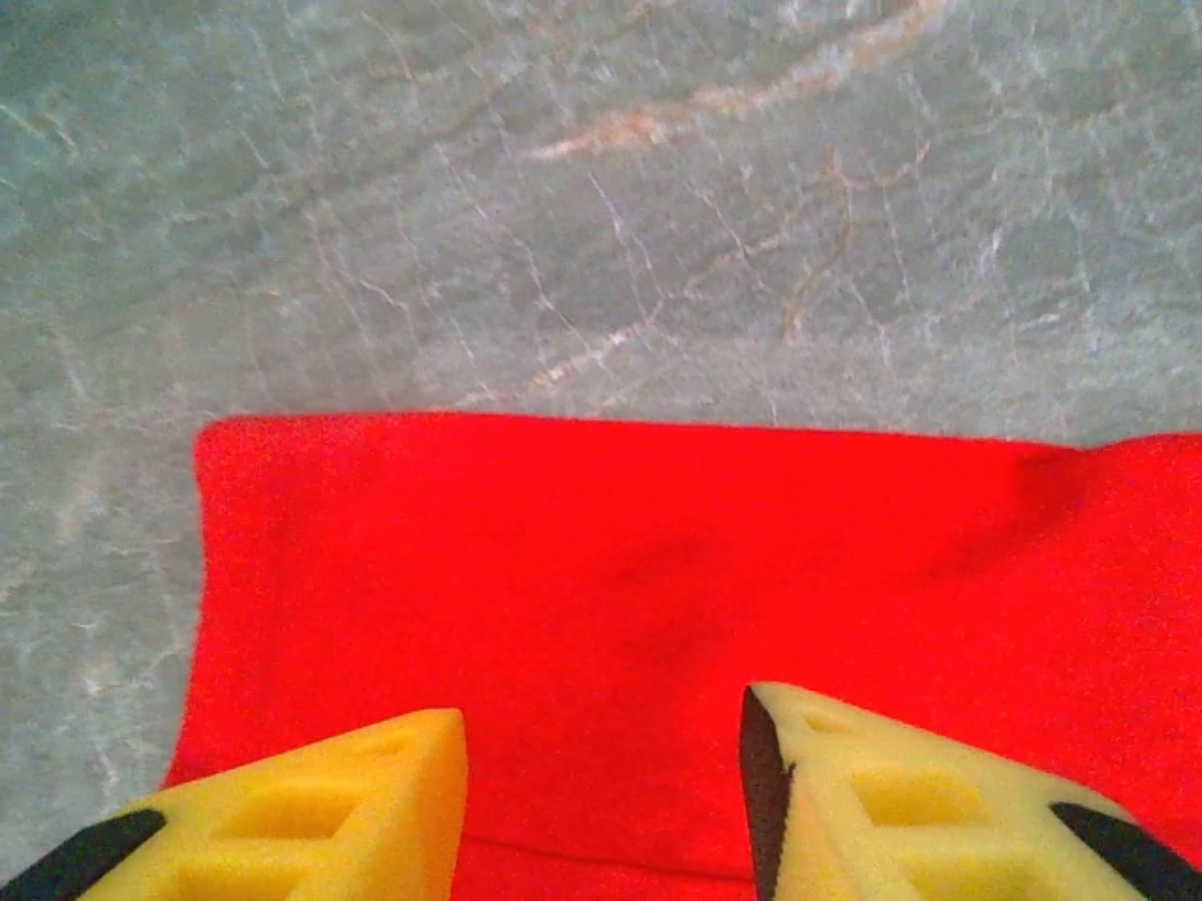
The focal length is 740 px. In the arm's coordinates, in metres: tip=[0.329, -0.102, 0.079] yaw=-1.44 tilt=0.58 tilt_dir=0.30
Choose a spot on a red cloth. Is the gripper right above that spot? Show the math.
Red cloth: pixel (577, 582)
Spot straight below the gripper: (636, 651)
Offset right in the picture ≈ -0.012 m
Offset up in the picture ≈ 0.015 m
Picture right, in the arm's axes = (cos(yaw), sin(yaw)) = (cos(-1.44), sin(-1.44)) = (0.130, -0.991)
Picture up, in the arm's axes = (-sin(yaw), cos(yaw)) = (0.991, 0.130)
Move = offset right × picture right + offset up × picture up = -0.012 × (0.130, -0.991) + 0.015 × (0.991, 0.130) = (0.013, 0.014) m
Target = tip + move = (0.329, -0.102) + (0.013, 0.014) = (0.342, -0.088) m
Length of the move = √(0.013² + 0.014²) = 0.019 m
Lined up (within 0.02 m)? 0.019 < 0.02, so yes
